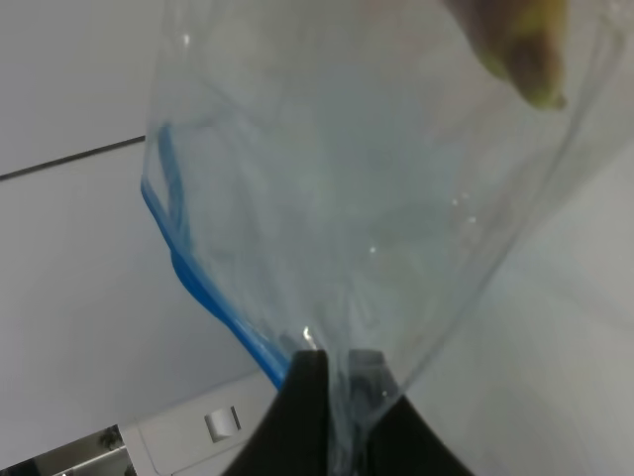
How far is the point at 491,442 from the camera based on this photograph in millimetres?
436

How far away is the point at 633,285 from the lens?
0.866 feet

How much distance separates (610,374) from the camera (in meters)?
0.297

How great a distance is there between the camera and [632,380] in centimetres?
28.2

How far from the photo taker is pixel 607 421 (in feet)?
1.017
